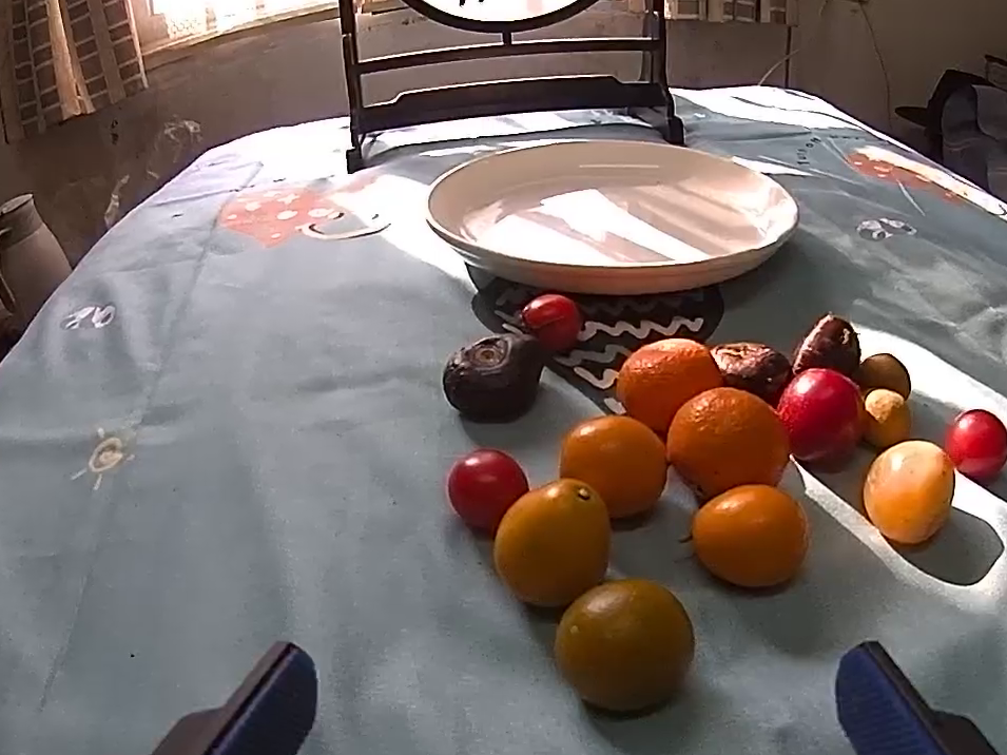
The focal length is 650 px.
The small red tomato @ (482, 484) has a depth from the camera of 23.1 cm.
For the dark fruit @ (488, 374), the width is 4.3 cm.
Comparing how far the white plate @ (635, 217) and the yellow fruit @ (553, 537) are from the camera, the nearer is the yellow fruit.
